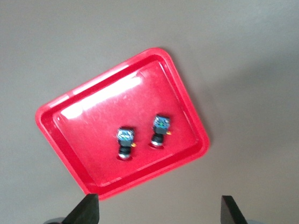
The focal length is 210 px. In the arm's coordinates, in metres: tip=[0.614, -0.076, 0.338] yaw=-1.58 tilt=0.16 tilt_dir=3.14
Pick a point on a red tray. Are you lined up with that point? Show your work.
Red tray: pixel (91, 113)
Where the gripper would land: (168, 123)
Gap right in the picture ≈ -0.180 m
Gap up in the picture ≈ 0.021 m
Picture right, in the arm's axes = (cos(yaw), sin(yaw)) = (cos(-1.58), sin(-1.58)) = (-0.009, -1.000)
Picture up, in the arm's axes = (-sin(yaw), cos(yaw)) = (1.000, -0.009)
Move = gap right × picture right + gap up × picture up = -0.180 × (-0.009, -1.000) + 0.021 × (1.000, -0.009) = (0.023, 0.180) m
New position = tip + move = (0.614, -0.076) + (0.023, 0.180) = (0.637, 0.104) m
Distance to move = √(0.023² + 0.180²) = 0.181 m
Lined up (within 0.02 m)? 0.181 ≥ 0.02, so no
